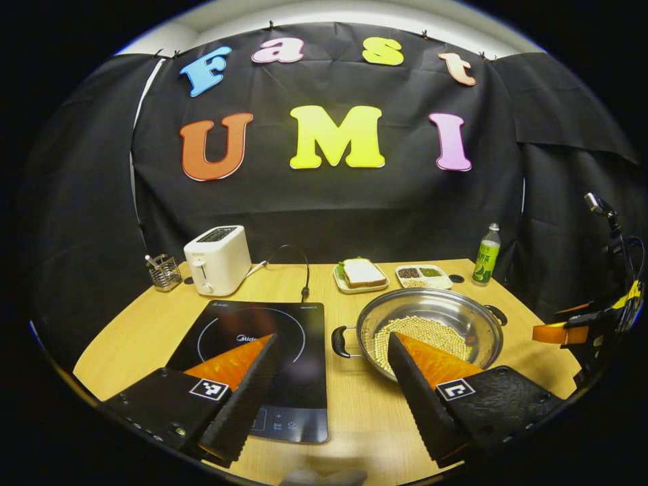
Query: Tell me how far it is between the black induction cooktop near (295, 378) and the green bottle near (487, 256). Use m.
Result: 0.539 metres
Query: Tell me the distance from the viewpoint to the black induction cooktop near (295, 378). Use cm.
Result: 24.0 centimetres
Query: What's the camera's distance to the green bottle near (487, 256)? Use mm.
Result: 446 millimetres
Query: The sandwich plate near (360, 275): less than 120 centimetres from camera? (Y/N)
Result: Y
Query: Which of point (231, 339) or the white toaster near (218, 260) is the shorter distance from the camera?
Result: point (231, 339)
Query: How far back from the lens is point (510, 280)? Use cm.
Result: 74.6 centimetres
